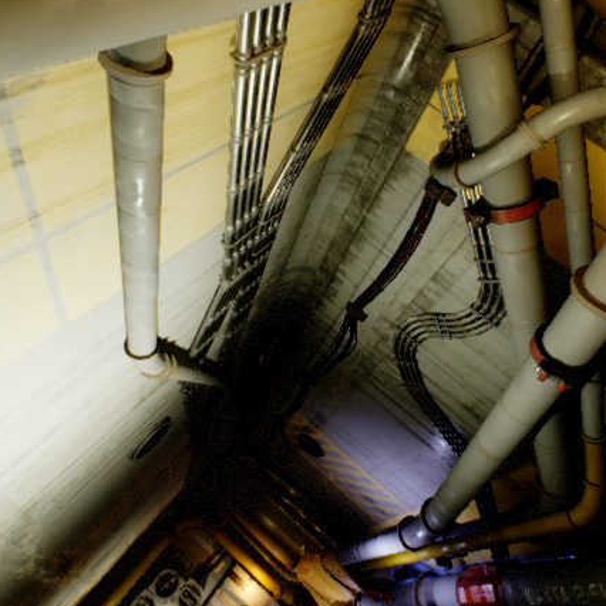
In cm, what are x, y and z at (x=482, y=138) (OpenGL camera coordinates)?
(167, 152, -393)

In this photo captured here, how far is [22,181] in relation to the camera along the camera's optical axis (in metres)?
2.36

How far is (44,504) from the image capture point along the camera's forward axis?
244 inches

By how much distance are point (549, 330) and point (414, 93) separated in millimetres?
2940

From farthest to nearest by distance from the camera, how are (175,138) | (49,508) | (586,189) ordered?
(49,508) > (586,189) > (175,138)

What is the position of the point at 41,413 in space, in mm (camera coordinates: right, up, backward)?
(-2246, -931, -4357)

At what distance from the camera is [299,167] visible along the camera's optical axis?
15.6 ft

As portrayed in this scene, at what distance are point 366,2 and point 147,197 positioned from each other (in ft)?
8.32

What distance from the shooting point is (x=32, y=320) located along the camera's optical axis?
10.7 ft

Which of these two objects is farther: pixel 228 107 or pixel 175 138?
pixel 228 107

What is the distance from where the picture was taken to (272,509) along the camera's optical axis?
59.9 feet

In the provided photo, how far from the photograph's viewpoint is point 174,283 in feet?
15.2

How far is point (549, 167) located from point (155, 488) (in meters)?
11.9

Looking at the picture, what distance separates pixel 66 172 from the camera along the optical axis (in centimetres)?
254

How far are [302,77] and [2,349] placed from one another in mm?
2980

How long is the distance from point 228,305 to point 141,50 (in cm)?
424

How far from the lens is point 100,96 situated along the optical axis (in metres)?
2.33

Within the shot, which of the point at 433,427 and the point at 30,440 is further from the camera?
the point at 433,427

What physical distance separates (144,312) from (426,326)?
175 inches

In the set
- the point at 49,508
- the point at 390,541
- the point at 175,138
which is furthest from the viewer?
the point at 390,541

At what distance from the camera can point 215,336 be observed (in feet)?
21.5

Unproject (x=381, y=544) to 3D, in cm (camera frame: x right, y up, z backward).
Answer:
(180, -522, -1036)

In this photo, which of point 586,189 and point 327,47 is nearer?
point 327,47
